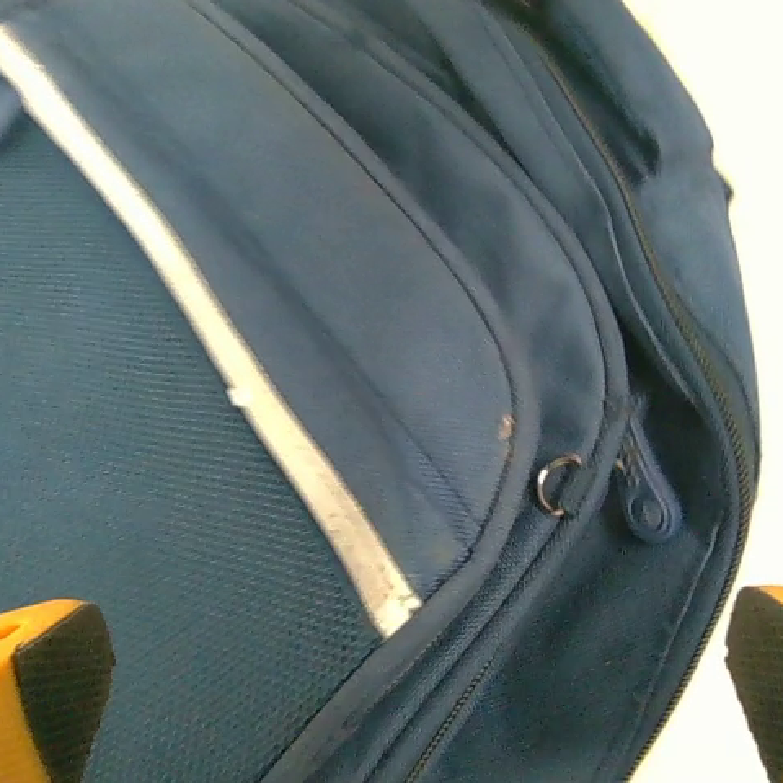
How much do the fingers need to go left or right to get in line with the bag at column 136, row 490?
6.0cm left
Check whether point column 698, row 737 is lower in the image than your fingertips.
yes
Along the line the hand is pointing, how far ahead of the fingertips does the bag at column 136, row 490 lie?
4.5cm
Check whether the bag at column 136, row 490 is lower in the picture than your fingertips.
no
